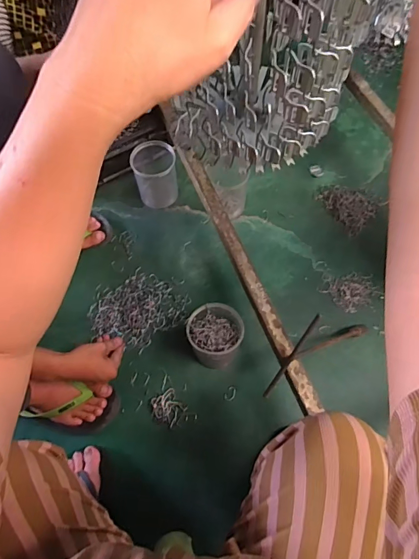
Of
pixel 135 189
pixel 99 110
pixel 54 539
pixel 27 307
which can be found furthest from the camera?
pixel 135 189

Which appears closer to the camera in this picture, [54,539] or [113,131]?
[113,131]

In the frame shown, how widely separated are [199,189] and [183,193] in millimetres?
185

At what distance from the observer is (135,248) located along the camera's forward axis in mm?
961

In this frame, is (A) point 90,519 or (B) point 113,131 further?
(A) point 90,519

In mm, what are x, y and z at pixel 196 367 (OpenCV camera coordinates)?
(-28, 188, 842)

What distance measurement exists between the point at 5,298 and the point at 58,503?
25.7 centimetres

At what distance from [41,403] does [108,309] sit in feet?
0.77

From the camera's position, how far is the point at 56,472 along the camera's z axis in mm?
411

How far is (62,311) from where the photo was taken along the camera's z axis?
923 mm

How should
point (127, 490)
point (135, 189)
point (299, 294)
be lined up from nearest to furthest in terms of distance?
point (127, 490) → point (299, 294) → point (135, 189)

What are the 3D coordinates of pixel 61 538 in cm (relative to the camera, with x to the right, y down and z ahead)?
(-14.2, 24.9, 38.0)

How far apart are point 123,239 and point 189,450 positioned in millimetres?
505

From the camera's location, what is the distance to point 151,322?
876mm

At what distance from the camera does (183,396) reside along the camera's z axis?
81.5cm

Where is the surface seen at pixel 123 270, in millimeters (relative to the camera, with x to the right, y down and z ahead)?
(-203, -22, 929)

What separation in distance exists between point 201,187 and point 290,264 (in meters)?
0.28

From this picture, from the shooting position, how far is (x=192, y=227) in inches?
39.06

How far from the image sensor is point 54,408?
76.2 cm

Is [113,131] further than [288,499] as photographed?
No

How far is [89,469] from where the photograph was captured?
72.7cm

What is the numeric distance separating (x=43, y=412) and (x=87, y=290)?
289mm

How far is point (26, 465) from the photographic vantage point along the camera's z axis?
38.1cm
